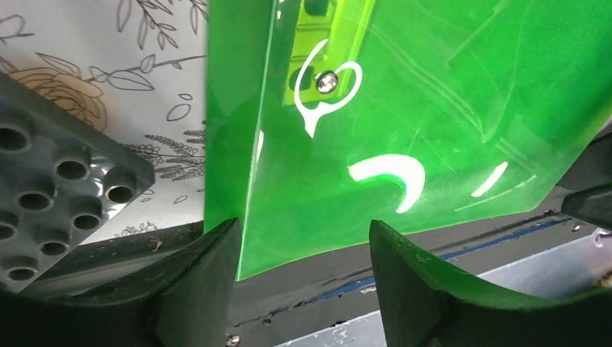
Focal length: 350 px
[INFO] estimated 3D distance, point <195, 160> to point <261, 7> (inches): 2
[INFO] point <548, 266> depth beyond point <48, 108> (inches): 13
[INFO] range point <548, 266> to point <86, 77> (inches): 21
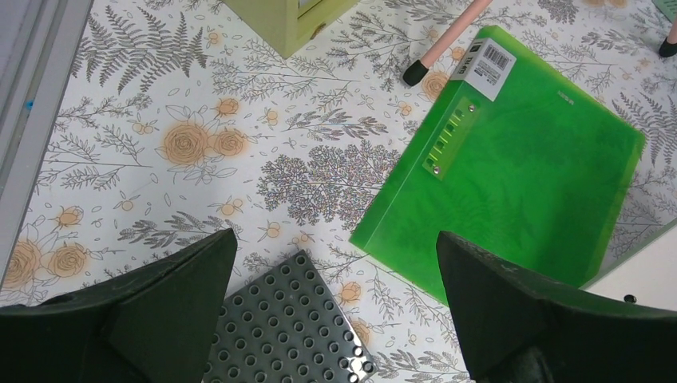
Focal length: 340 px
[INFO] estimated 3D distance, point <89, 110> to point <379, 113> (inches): 11
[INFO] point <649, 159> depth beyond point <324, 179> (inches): 3
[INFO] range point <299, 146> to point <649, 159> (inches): 17
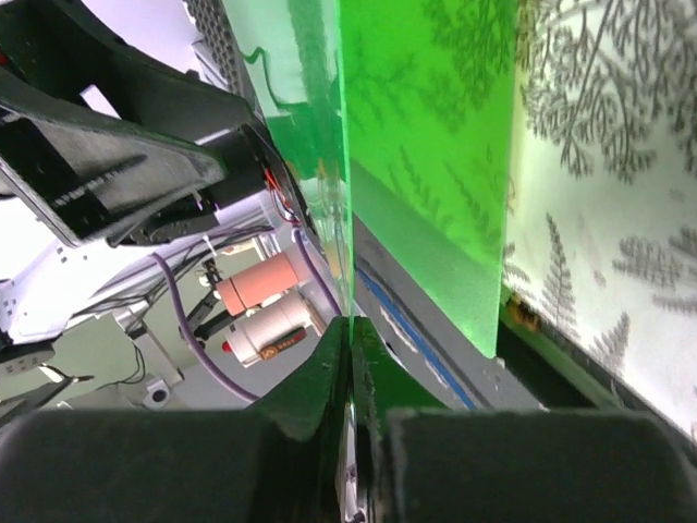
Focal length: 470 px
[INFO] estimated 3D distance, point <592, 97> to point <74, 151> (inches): 9
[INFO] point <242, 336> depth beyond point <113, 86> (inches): 24
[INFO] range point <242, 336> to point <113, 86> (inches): 26
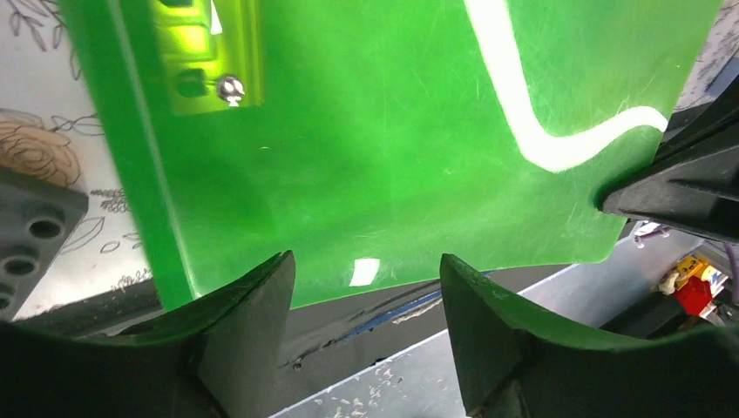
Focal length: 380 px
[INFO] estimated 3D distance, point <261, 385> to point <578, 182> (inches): 7
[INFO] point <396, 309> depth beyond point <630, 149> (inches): 3
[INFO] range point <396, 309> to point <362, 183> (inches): 5
